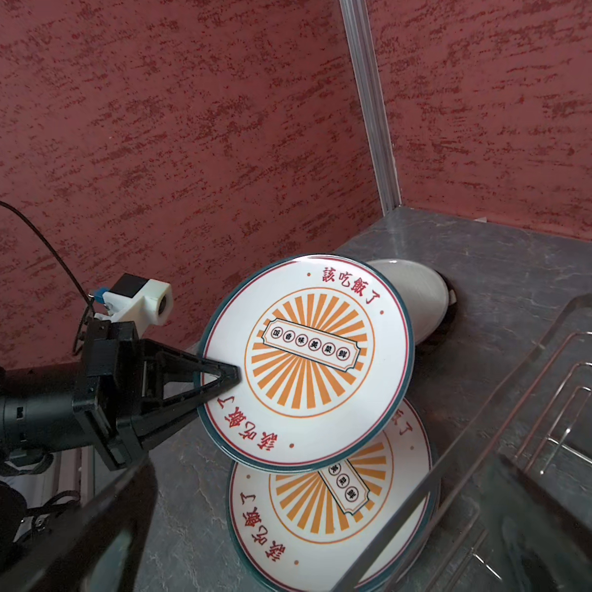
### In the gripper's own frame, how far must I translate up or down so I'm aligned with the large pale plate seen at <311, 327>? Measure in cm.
down by 7.3 centimeters

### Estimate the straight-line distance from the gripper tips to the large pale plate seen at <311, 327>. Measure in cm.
19.7 centimeters

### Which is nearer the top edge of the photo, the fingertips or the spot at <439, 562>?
the fingertips

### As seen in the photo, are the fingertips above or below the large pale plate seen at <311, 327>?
below

